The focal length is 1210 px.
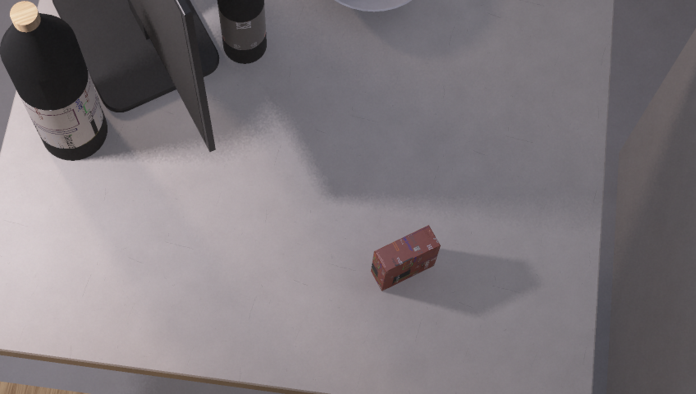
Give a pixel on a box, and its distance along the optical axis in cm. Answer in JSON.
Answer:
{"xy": [405, 258], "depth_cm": 147.2}

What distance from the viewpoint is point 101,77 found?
1625mm

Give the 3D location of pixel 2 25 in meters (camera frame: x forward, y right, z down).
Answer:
(2.471, -0.706, -0.350)

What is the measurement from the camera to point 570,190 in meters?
1.600

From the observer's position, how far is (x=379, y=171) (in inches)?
63.02

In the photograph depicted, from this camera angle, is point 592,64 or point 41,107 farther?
point 592,64

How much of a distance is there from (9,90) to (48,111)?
1028 mm

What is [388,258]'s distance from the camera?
1472 millimetres

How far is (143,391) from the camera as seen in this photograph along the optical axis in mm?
2210

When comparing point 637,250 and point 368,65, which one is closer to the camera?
point 368,65

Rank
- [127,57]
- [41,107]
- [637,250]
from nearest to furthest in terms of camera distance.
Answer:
[41,107]
[127,57]
[637,250]

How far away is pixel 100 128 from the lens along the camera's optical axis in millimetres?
1568

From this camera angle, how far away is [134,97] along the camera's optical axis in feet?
5.303

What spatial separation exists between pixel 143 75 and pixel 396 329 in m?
0.484

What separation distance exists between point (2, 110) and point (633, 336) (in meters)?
1.290

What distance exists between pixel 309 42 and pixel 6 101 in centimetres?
97.5

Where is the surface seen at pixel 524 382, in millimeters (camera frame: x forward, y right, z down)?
(1505, 220, 231)

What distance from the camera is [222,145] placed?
1606mm
